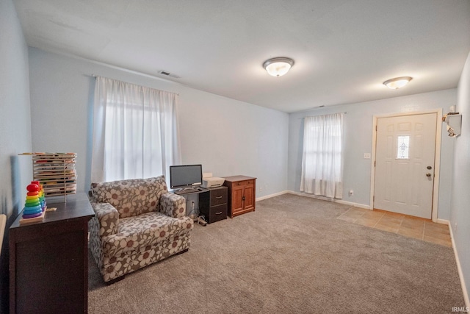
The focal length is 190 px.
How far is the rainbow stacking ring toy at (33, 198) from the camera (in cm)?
124.2
